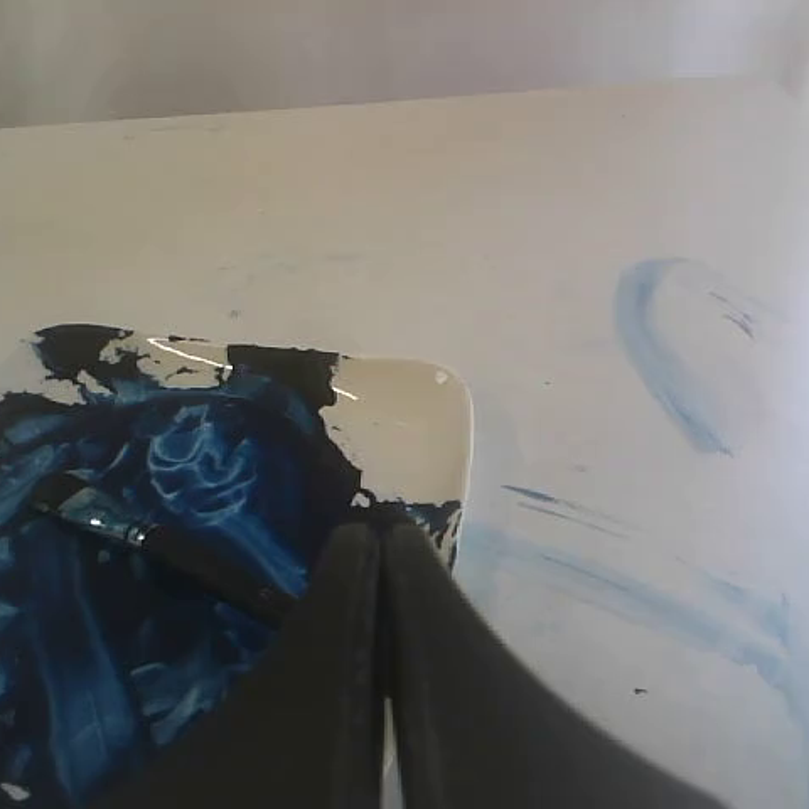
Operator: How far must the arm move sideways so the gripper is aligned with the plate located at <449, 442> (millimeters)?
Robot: Roughly 35 millimeters right.
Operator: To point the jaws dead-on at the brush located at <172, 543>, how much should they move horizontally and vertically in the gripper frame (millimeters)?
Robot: You'd move 73 millimeters left and 99 millimeters down.
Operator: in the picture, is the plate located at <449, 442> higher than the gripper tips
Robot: Yes.
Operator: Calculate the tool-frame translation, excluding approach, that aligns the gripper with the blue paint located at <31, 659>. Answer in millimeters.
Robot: Shift 116 millimeters left and 123 millimeters down.
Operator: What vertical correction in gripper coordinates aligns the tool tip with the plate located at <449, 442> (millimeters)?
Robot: You'd move 72 millimeters down.
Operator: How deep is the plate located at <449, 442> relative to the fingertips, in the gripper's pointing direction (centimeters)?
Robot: Still 20.3 centimeters.
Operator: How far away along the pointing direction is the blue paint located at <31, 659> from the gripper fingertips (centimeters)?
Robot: 13.8 centimeters along the approach axis.
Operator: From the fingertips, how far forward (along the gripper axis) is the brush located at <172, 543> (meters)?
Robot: Roughly 0.174 meters ahead of the tips.
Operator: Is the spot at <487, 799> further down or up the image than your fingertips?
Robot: In the image, the spot at <487, 799> appears further down.
